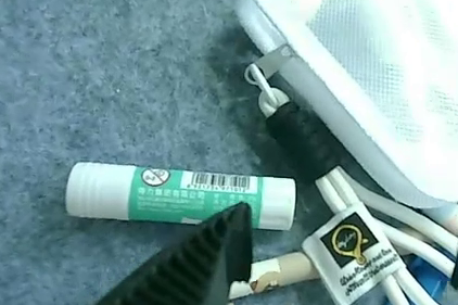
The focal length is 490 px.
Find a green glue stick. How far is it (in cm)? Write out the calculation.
Location: (182, 192)
Edge pixels: (66, 188), (294, 205)
Apparent size = sqrt((294 - 66)^2 + (205 - 188)^2) = 229 px
Real size ≈ 8.0 cm
Distance from the camera = focal length * real size / apparent size = 490 * 8.0 / 229 = 17.1 cm
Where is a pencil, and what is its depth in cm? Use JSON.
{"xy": [274, 275], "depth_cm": 17.6}
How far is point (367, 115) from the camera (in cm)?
19.4
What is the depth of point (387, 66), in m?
0.21
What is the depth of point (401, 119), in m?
0.20
